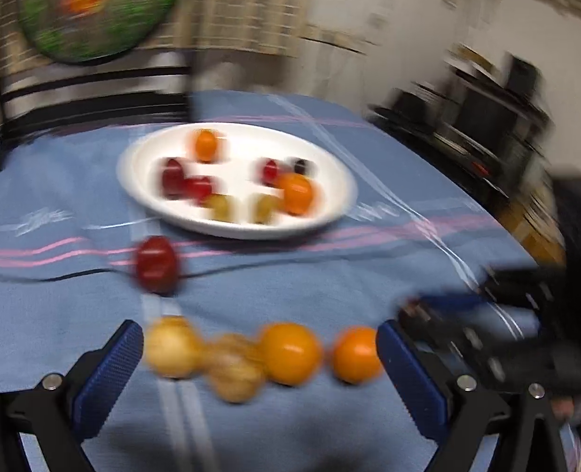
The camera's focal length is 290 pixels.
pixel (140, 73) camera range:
37 centimeters.
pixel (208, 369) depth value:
14 centimeters.
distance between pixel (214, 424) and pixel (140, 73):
48 centimeters.
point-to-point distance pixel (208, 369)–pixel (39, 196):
28 centimeters.
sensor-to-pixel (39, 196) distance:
23 centimeters.
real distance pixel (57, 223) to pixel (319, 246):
25 centimeters.
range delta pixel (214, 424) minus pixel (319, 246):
-14 centimeters.
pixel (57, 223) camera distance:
21 centimeters.
